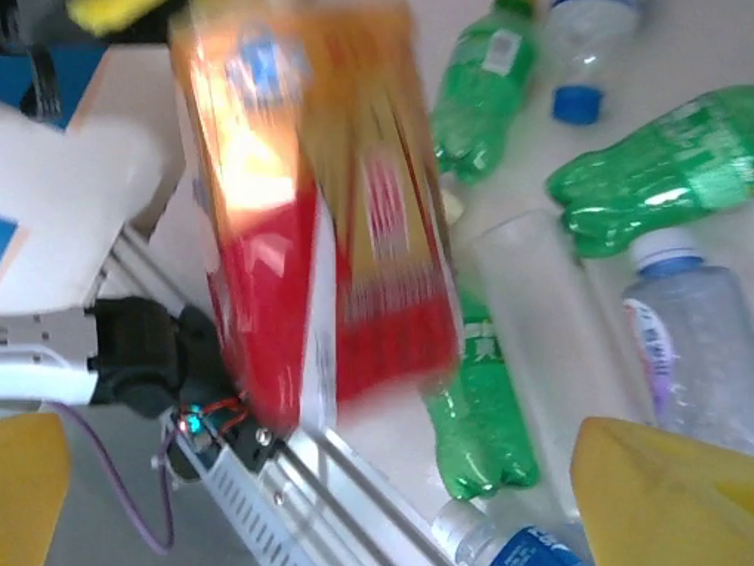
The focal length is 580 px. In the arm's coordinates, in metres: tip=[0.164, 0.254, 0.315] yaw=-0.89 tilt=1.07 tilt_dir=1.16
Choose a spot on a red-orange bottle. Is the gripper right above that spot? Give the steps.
Red-orange bottle: pixel (315, 222)
Going straight down, the gripper lands at: (682, 482)
Offset right in the image ≈ -0.008 m
Offset up in the image ≈ 0.045 m
Image right, in the arm's axes = (cos(yaw), sin(yaw)) = (cos(-0.89), sin(-0.89)) = (0.629, -0.777)
Image up, in the arm's axes = (-sin(yaw), cos(yaw)) = (0.777, 0.629)
Move = offset right * image right + offset up * image up = -0.008 * (0.629, -0.777) + 0.045 * (0.777, 0.629) = (0.030, 0.035) m
Goal = tip + move = (0.164, 0.254) + (0.030, 0.035) = (0.194, 0.289) m
Distance to move = sqrt(0.030^2 + 0.035^2) = 0.046 m
Lined up (within 0.02 m)? 0.046 >= 0.02, so no
